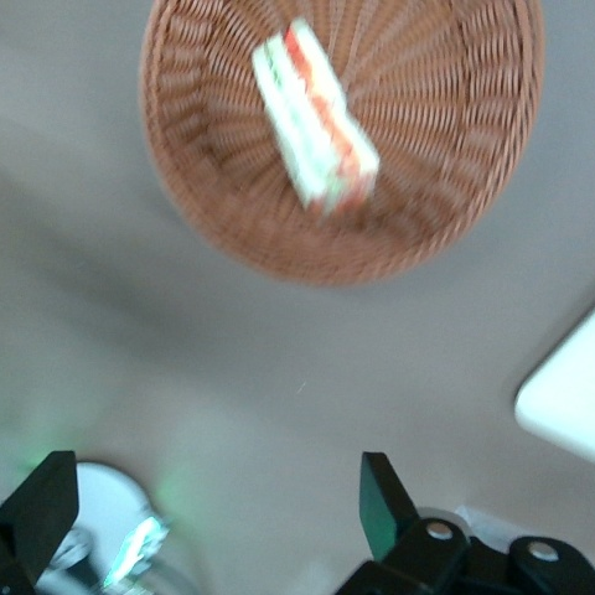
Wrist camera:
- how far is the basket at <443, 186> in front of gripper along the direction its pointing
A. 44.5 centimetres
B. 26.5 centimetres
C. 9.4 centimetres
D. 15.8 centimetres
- B
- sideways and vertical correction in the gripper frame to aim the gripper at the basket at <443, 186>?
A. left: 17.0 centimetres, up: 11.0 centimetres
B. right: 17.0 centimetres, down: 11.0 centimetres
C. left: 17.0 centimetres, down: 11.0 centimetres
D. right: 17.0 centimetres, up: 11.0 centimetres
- D
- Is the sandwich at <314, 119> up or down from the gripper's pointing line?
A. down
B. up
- B
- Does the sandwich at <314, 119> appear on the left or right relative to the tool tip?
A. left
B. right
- B
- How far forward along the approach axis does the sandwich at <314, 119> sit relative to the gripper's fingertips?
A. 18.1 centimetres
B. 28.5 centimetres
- A
